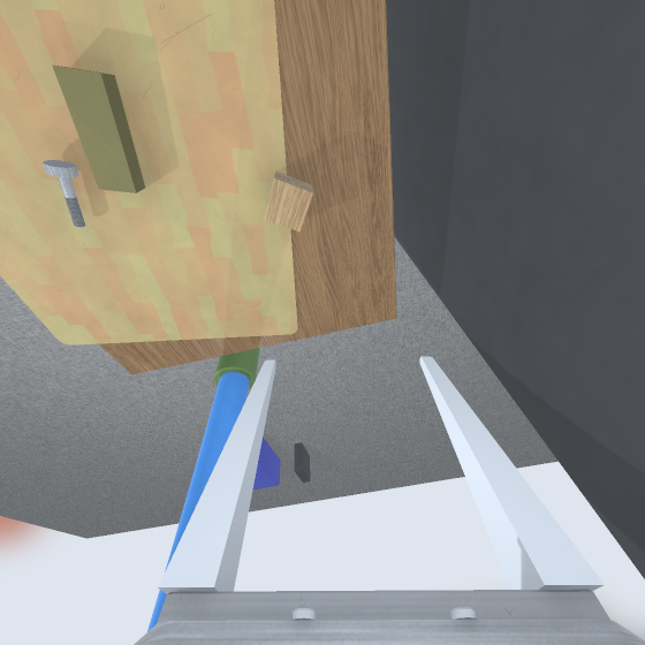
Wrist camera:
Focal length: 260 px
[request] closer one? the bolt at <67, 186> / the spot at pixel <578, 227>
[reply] spot at pixel <578, 227>
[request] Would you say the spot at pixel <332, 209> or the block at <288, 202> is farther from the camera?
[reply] spot at pixel <332, 209>
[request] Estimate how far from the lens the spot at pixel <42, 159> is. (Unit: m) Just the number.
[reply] 0.313
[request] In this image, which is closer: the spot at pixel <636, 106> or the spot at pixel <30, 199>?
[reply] spot at pixel <636, 106>
